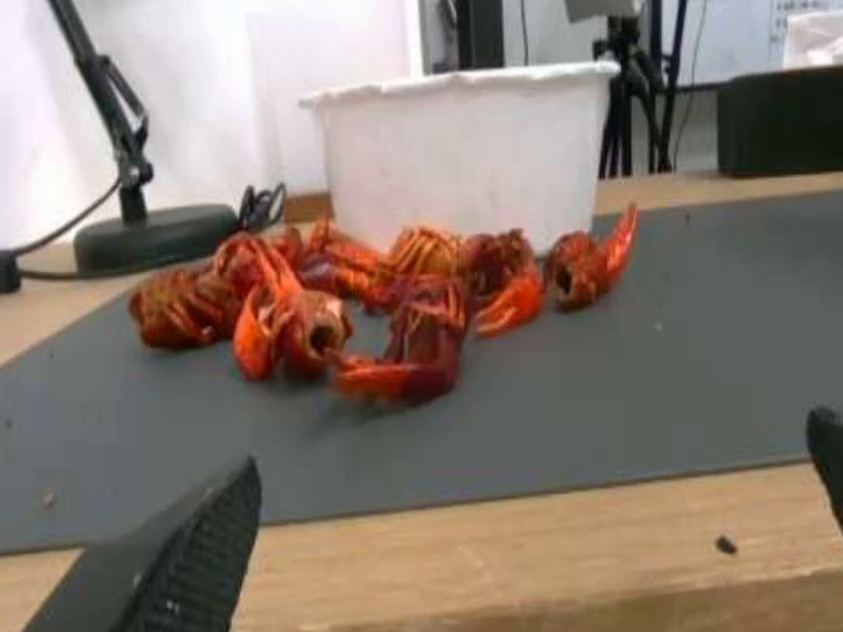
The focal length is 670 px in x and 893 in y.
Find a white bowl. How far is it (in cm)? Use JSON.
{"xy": [472, 152], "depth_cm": 39.1}
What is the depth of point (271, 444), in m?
0.233
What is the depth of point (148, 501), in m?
0.207
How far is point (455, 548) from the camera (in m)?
0.173
